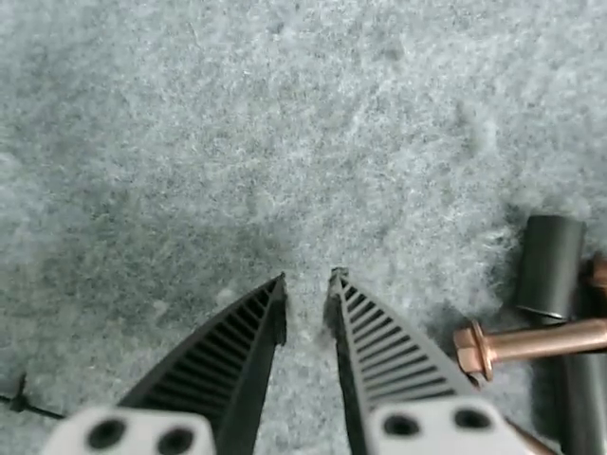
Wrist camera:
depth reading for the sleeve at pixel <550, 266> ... 5 inches
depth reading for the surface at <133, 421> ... 3 inches
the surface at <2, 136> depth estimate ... 7 inches
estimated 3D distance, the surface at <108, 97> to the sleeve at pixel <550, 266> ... 7 inches
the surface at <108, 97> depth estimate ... 7 inches
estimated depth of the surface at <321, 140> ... 6 inches
